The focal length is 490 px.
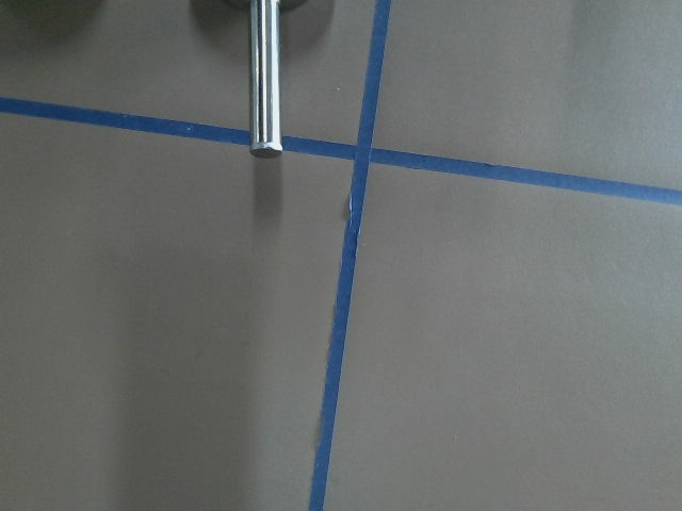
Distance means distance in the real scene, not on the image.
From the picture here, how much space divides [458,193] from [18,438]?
33.5 cm

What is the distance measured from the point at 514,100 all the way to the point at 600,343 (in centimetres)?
17.8

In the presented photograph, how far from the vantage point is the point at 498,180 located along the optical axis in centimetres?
33.6

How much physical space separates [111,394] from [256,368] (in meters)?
0.10

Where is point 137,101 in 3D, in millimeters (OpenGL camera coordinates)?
(-135, 101, -326)

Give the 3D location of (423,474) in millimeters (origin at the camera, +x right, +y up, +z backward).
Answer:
(55, -150, -335)

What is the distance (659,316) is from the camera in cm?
34.2

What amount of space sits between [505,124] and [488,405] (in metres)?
0.19

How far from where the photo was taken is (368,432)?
33.3cm

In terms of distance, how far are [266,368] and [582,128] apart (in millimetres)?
271

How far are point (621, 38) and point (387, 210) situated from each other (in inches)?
7.96

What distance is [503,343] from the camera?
33.7 centimetres

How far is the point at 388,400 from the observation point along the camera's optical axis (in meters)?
0.33

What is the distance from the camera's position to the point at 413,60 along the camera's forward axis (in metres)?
0.33

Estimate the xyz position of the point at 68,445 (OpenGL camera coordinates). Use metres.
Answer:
(-0.181, -0.127, -0.325)

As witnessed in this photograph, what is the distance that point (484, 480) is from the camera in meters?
0.34

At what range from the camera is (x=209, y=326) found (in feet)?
1.08

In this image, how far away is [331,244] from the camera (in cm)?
33.2
